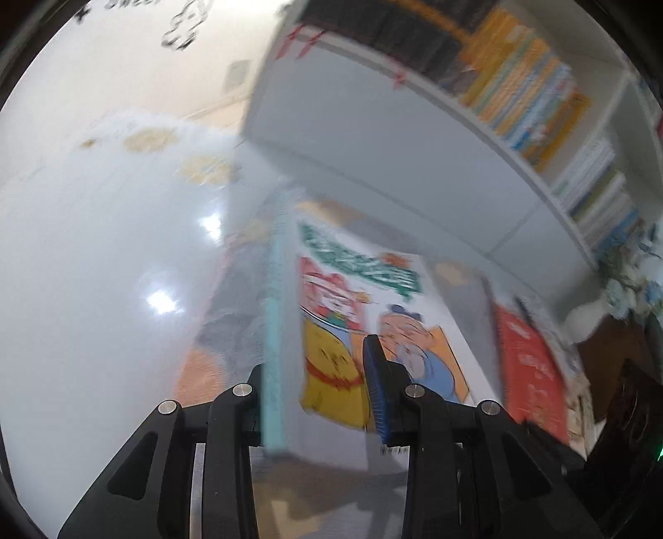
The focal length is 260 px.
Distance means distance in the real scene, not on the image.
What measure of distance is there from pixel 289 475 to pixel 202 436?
0.06 metres

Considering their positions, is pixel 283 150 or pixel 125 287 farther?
pixel 283 150

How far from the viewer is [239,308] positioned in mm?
154

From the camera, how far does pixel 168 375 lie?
110 mm

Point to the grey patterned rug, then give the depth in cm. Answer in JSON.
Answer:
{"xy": [231, 331], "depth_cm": 14.2}

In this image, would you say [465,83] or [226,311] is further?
[465,83]

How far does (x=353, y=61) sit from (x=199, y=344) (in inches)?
13.27

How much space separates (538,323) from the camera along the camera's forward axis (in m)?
0.32

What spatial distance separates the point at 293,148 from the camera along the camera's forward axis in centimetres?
33.3

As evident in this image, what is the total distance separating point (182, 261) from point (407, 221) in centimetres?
30.0

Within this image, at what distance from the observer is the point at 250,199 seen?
0.23 metres

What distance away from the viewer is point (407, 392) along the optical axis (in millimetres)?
76

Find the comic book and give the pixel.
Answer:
(365, 328)

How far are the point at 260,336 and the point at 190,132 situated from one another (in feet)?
1.03

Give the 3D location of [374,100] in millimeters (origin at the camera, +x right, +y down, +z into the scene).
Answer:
(60, -227, 268)

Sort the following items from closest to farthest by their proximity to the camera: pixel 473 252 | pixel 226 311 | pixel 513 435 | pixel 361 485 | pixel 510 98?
1. pixel 513 435
2. pixel 361 485
3. pixel 226 311
4. pixel 510 98
5. pixel 473 252

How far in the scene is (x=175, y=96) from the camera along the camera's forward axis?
1.26 metres

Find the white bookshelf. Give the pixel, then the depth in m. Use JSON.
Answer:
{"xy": [372, 136], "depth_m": 0.306}

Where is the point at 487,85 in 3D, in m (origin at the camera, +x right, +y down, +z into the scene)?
(0.241, -0.288, 0.244)

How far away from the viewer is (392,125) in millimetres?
291
